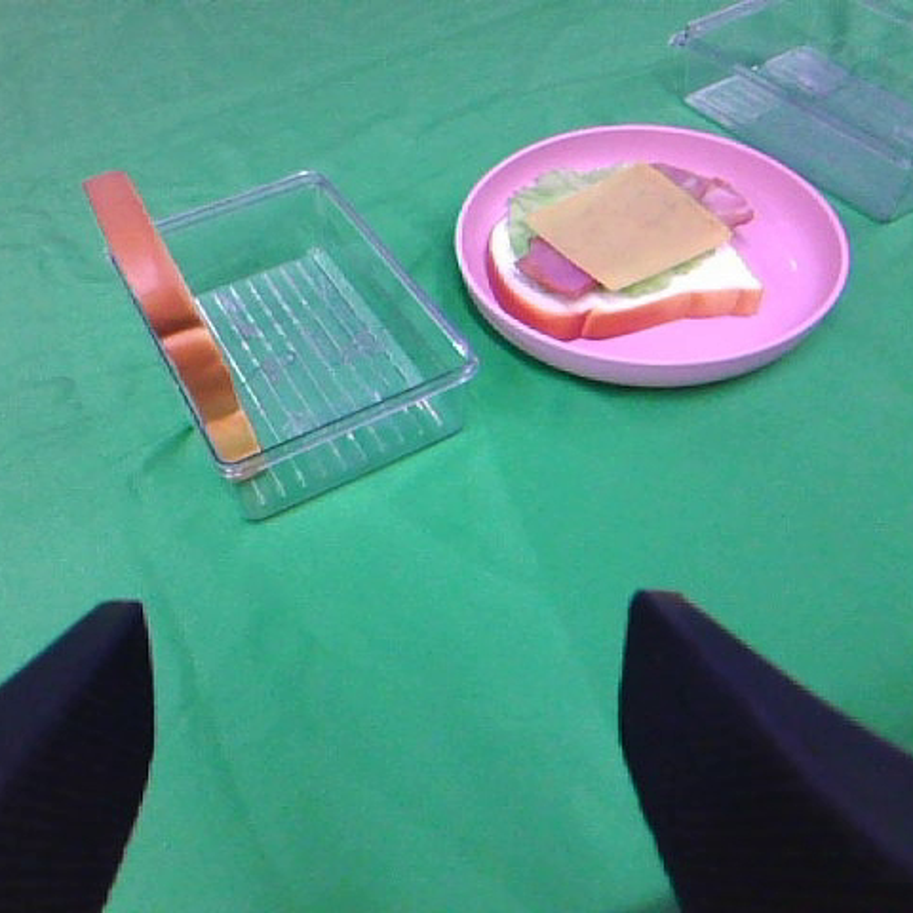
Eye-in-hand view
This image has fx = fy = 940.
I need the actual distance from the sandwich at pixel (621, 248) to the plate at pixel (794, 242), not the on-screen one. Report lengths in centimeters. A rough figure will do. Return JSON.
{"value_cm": 11}
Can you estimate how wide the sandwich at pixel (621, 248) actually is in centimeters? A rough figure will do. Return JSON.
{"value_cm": 13}
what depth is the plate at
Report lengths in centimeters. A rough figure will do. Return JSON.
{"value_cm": 54}
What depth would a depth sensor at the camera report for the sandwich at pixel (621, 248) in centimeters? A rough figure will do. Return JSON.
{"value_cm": 51}
